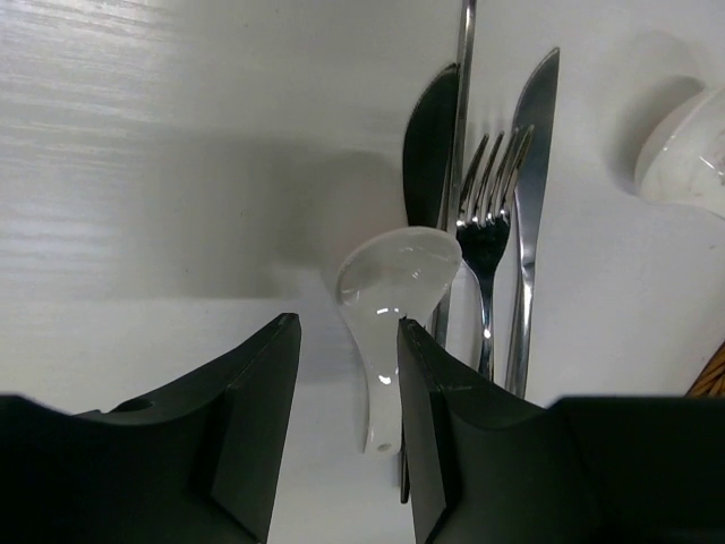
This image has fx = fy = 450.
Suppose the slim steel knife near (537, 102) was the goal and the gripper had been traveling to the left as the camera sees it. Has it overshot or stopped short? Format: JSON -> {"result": "overshot"}
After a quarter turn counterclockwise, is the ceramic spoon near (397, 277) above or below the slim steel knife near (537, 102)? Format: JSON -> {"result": "below"}
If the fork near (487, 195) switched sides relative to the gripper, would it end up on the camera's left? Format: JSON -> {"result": "yes"}
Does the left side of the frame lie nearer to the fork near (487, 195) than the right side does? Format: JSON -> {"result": "no"}
